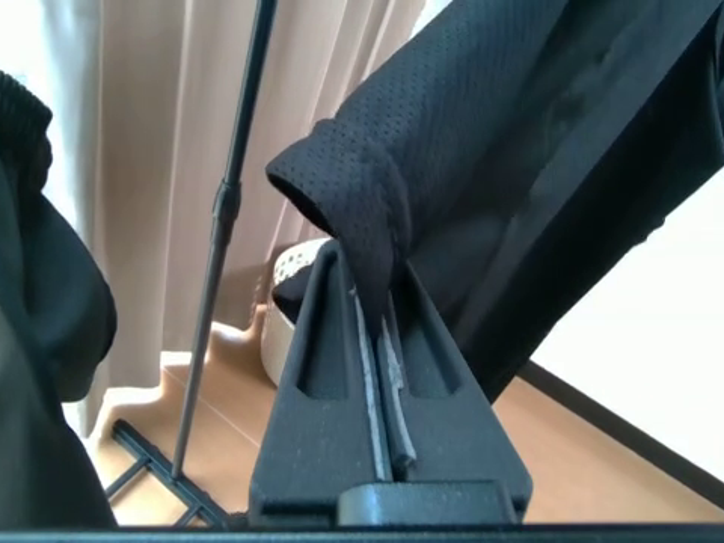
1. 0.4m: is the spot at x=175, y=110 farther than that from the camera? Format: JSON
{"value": true}
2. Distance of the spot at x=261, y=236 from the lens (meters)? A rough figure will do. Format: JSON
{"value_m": 1.20}
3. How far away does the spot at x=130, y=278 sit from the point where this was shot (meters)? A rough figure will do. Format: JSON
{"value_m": 0.92}
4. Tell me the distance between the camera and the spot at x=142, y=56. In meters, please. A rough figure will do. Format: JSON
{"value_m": 0.65}
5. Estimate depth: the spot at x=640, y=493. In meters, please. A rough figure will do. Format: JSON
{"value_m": 1.49}
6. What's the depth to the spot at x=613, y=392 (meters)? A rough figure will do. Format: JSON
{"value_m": 1.60}
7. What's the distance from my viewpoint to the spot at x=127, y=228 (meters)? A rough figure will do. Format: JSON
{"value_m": 0.84}
